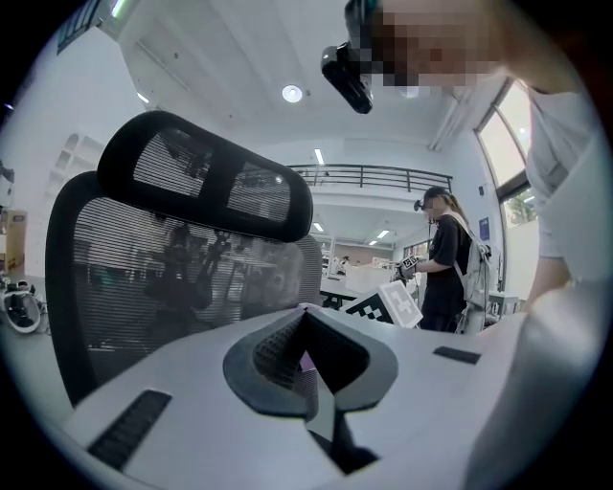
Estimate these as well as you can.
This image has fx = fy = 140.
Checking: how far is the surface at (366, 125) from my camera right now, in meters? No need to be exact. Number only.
3.49
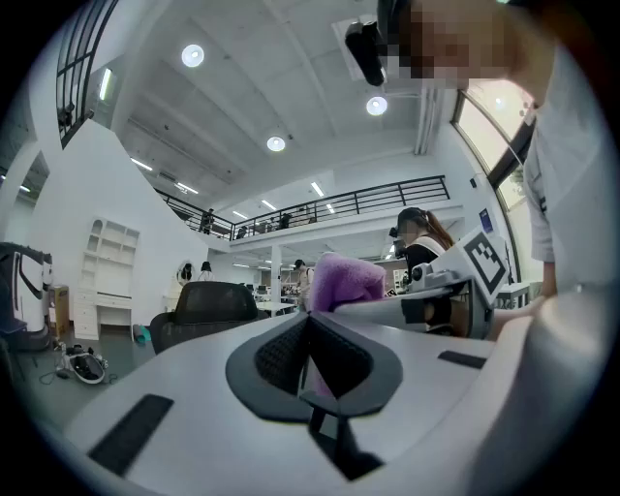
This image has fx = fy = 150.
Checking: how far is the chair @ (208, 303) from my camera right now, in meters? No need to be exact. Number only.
0.48
